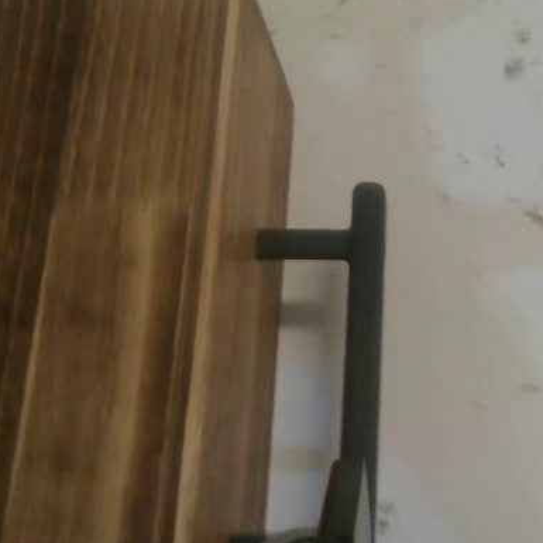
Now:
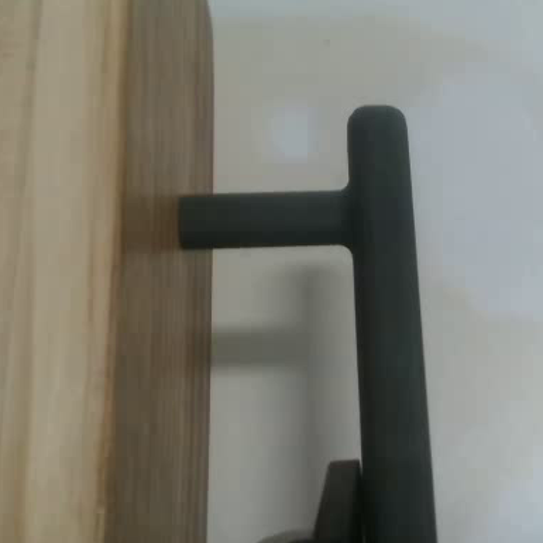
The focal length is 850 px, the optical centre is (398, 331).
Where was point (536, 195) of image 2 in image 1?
out of view
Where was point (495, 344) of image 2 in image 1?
out of view
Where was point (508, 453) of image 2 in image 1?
out of view
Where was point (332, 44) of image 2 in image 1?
out of view
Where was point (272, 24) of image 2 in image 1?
out of view
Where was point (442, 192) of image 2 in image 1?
out of view
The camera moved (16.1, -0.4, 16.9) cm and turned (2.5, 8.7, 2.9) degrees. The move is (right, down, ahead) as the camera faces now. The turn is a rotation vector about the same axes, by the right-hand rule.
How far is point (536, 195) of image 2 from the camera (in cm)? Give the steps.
Same point in image 1: out of view, so can't triangulate
Depth by eye ≈ 29.6 cm
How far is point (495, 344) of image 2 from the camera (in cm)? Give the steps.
Same point in image 1: out of view, so can't triangulate
Depth by eye ≈ 27.5 cm
